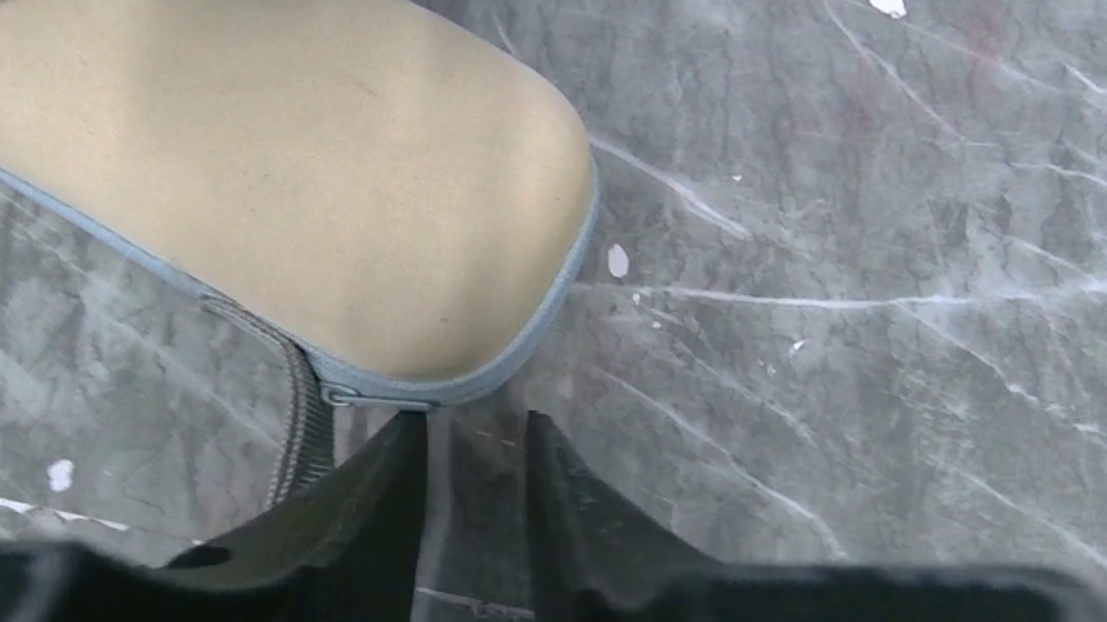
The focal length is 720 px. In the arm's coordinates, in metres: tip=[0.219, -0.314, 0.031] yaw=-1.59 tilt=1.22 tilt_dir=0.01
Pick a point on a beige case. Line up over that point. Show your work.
Beige case: pixel (292, 139)
Where the gripper would land: (475, 427)
Error right in the image ≈ -0.030 m
Error up in the image ≈ 0.043 m
Image right, in the arm's axes = (cos(yaw), sin(yaw)) = (cos(-1.59), sin(-1.59)) = (-0.019, -1.000)
Image up, in the arm's axes = (-sin(yaw), cos(yaw)) = (1.000, -0.019)
Move = error right × image right + error up × image up = -0.030 × (-0.019, -1.000) + 0.043 × (1.000, -0.019) = (0.044, 0.029) m
Target = tip + move = (0.219, -0.314) + (0.044, 0.029) = (0.263, -0.285) m
Distance to move = √(0.044² + 0.029²) = 0.053 m
Already lined up (within 0.02 m)? 0.053 ≥ 0.02, so no
